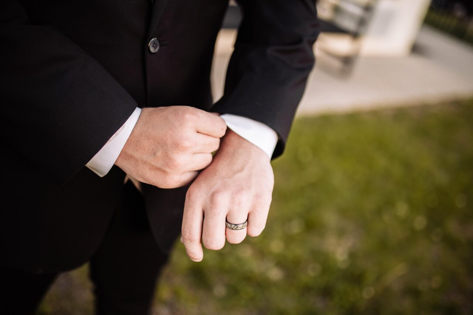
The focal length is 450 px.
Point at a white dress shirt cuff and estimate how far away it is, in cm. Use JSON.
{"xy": [113, 146], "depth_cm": 44.1}
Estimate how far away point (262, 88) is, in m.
0.50
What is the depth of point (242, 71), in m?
0.52
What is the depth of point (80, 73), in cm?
42.0
